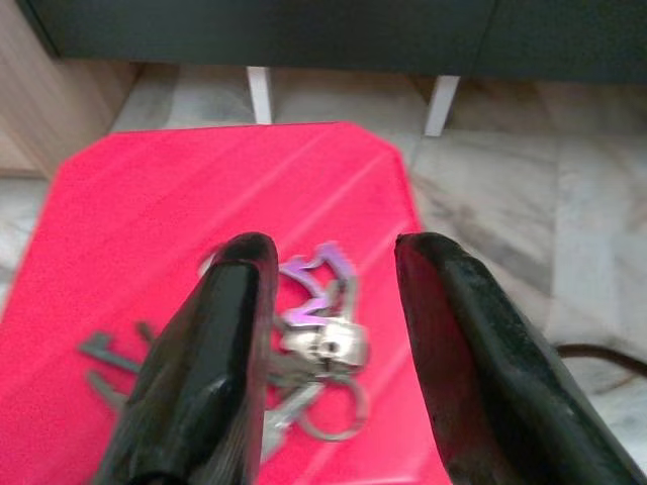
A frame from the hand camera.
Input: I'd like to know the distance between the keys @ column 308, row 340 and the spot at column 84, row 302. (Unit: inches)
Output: 5.4 in
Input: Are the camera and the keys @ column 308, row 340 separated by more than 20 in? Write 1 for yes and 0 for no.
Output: 0
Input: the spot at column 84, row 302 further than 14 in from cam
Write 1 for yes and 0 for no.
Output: 0
